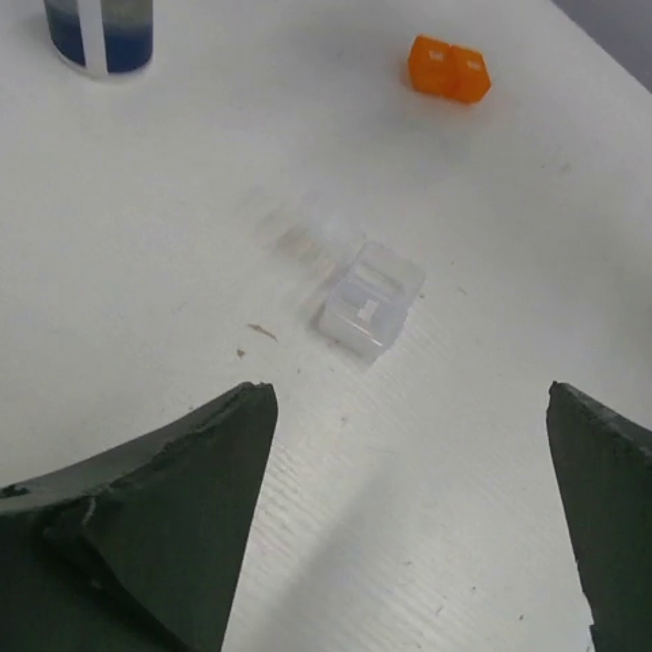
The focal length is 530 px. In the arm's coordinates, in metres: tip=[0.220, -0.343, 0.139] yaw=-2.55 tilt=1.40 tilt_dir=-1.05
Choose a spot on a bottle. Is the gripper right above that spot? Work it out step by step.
Bottle: at (102, 37)
Going straight down, the gripper lands at: (306, 486)
Error right in the picture ≈ -0.137 m
Error up in the picture ≈ 0.204 m
Picture right, in the arm's axes = (cos(yaw), sin(yaw)) = (cos(-2.55), sin(-2.55)) = (-0.830, -0.558)
Picture up, in the arm's axes = (-sin(yaw), cos(yaw)) = (0.558, -0.830)
Move = error right * picture right + error up * picture up = -0.137 * (-0.830, -0.558) + 0.204 * (0.558, -0.830) = (0.228, -0.093) m
New position = tip + move = (0.220, -0.343) + (0.228, -0.093) = (0.448, -0.436) m
Length of the move = sqrt(0.228^2 + (-0.093)^2) = 0.246 m
Lined up (within 0.02 m)? 0.246 >= 0.02, so no
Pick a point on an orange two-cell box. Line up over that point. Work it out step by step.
Orange two-cell box: at (450, 71)
Going straight down, the gripper lands at: (306, 486)
Error right in the picture ≈ 0.067 m
Error up in the picture ≈ 0.298 m
Picture right, in the arm's axes = (cos(yaw), sin(yaw)) = (cos(-2.55), sin(-2.55)) = (-0.830, -0.558)
Picture up, in the arm's axes = (-sin(yaw), cos(yaw)) = (0.558, -0.830)
Move = error right * picture right + error up * picture up = 0.067 * (-0.830, -0.558) + 0.298 * (0.558, -0.830) = (0.111, -0.285) m
New position = tip + move = (0.220, -0.343) + (0.111, -0.285) = (0.331, -0.628) m
Length of the move = sqrt(0.111^2 + (-0.285)^2) = 0.306 m
Lined up to begin with (within 0.02 m)? 0.306 >= 0.02, so no
